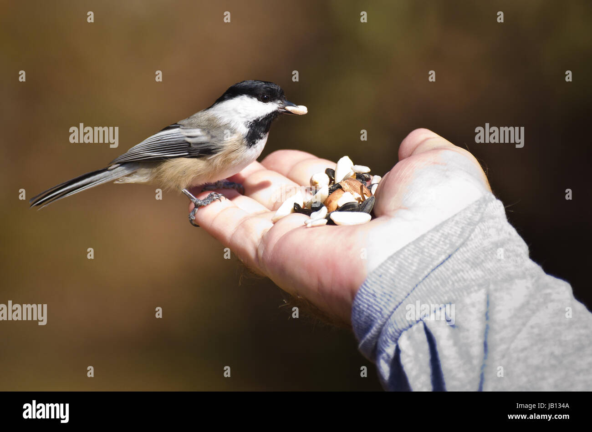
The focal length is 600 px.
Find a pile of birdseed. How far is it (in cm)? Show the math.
Position in the image: (335, 196)
Edges: (272, 220), (380, 178)
Apparent span = sqrt((380 - 272)^2 + (220 - 178)^2) = 116 px
Actual span: about 6.6 cm
Depth = focal length * actual span / apparent span = 600 * 6.6 / 116 = 34.1 cm
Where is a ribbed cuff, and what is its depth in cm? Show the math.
Position in the image: (437, 272)
Edges: (353, 327), (508, 224)
Apparent span = sqrt((508 - 353)^2 + (327 - 224)^2) = 186 px
Actual span: about 7.8 cm
Depth = focal length * actual span / apparent span = 600 * 7.8 / 186 = 25.2 cm
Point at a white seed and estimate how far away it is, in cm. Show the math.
Position in the image: (349, 217)
Edges: (329, 216), (371, 218)
Apparent span = sqrt((371 - 329)^2 + (218 - 216)^2) = 42 px
Actual span: about 2.2 cm
Depth = focal length * actual span / apparent span = 600 * 2.2 / 42 = 31.4 cm
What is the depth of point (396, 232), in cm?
26.7
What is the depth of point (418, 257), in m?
0.255
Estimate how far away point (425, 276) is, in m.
0.249
